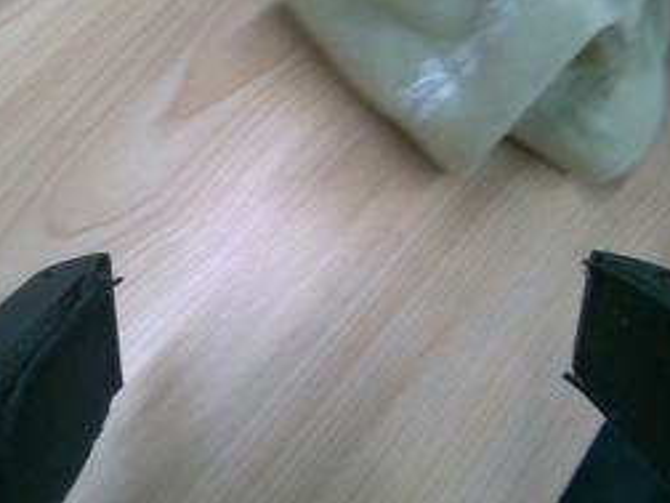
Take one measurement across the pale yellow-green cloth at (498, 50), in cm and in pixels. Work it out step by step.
True size ~ 10.0 cm
Opposite edges: (315, 37), (662, 62)
Apparent size = sqrt((662 - 315)**2 + (62 - 37)**2) = 348 px
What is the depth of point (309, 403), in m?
0.129
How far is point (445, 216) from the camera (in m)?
0.149
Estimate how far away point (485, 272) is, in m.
0.144
